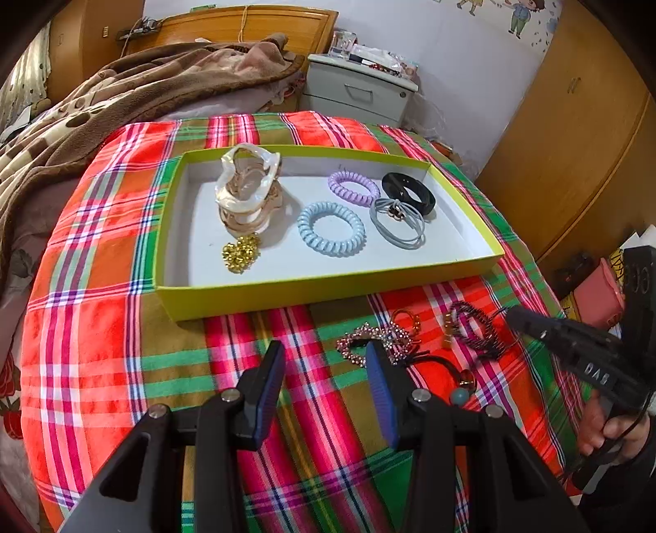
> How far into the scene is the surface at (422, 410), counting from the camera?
about 7.0 cm
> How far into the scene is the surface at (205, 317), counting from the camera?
about 13.5 cm
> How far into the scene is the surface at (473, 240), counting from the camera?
about 23.4 cm
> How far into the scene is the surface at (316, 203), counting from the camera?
about 20.0 cm
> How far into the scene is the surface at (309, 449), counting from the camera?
about 11.1 cm
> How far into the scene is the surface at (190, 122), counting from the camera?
about 26.9 cm
